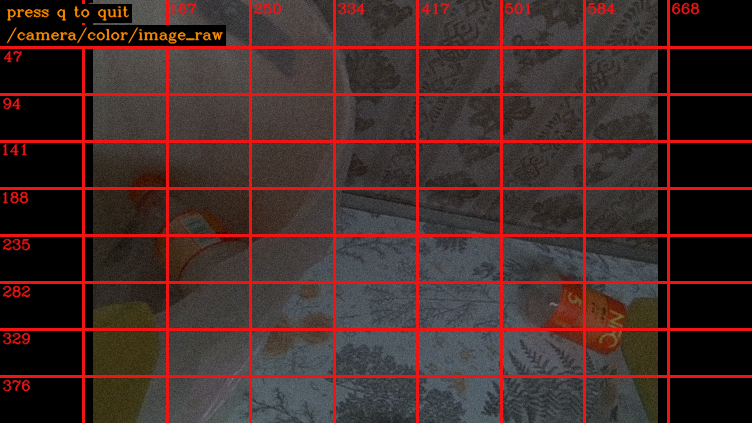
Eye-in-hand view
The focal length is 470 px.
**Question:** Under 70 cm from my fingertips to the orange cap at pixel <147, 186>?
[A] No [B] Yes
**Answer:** [B]

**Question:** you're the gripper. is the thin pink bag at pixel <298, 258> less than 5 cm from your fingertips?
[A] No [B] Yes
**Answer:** [A]

